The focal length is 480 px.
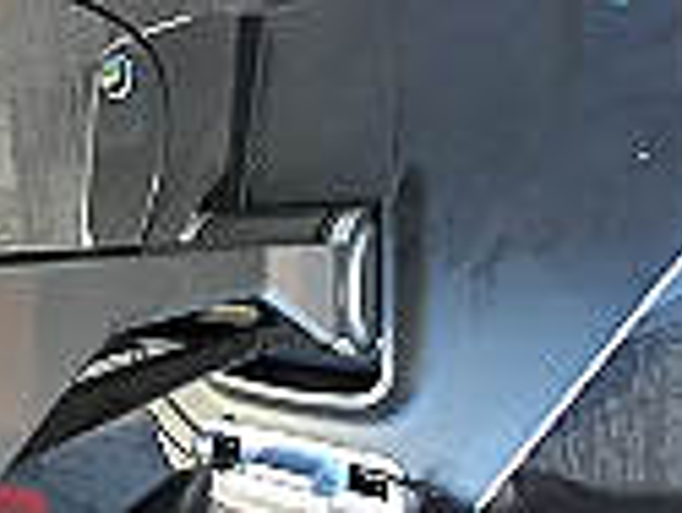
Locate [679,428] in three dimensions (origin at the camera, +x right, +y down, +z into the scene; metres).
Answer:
(0.444, 0.228, 0.679)

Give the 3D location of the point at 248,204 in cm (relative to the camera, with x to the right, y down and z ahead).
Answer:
(-11.4, -6.4, 57.7)

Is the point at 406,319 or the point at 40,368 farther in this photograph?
the point at 406,319

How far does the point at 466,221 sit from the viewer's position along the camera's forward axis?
1.549ft

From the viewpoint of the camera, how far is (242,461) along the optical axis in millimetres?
517

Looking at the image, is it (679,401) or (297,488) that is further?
(679,401)

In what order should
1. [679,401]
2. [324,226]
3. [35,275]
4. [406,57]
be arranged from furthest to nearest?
[679,401]
[406,57]
[324,226]
[35,275]

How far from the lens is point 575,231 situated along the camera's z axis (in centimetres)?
44.0

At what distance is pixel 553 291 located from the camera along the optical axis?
44.4 cm

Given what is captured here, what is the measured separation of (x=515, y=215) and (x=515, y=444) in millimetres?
208

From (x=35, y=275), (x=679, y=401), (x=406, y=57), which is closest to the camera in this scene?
(x=35, y=275)

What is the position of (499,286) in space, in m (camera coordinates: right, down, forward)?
(0.145, 0.028, 0.460)

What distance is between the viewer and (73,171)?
101.5cm

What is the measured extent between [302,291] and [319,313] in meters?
0.03

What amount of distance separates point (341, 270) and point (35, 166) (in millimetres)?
1010

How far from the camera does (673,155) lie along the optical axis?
416 mm

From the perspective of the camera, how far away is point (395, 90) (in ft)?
1.68

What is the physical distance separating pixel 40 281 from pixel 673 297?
17.79 inches

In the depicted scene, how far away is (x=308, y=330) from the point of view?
0.36 m

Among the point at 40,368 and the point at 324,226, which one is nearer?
the point at 40,368

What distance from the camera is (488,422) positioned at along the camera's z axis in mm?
455

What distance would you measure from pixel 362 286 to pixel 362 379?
0.12 m

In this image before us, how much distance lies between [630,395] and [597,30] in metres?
0.50
